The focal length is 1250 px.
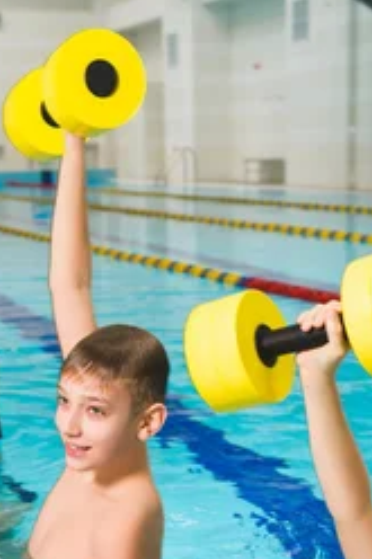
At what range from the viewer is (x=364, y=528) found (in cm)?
222

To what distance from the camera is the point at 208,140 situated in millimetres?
31462

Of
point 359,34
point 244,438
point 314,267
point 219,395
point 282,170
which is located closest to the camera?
point 219,395

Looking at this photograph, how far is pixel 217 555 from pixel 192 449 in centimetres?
141

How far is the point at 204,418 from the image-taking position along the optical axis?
588cm

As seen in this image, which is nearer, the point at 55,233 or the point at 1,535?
the point at 55,233

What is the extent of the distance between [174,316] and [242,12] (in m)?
23.1

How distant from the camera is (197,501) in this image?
4570 mm

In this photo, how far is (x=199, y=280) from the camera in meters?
10.6

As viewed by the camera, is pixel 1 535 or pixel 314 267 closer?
pixel 1 535

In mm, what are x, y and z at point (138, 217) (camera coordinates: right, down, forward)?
(-697, -908, 18989)

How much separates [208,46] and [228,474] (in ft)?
88.9

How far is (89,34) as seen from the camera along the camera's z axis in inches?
134

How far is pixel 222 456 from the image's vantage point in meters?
5.19

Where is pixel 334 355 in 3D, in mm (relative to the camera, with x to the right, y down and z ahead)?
(249, 126, 2085)

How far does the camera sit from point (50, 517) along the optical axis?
3245 millimetres

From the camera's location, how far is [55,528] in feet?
10.5

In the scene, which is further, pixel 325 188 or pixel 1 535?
pixel 325 188

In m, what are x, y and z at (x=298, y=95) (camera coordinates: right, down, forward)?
(2.37, -3.82, 26.72)

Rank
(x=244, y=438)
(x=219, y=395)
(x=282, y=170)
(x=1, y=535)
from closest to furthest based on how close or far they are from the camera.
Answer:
1. (x=219, y=395)
2. (x=1, y=535)
3. (x=244, y=438)
4. (x=282, y=170)

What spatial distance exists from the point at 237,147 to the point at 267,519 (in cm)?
2756

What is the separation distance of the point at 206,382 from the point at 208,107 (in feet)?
96.3

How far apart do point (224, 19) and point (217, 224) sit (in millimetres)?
15732
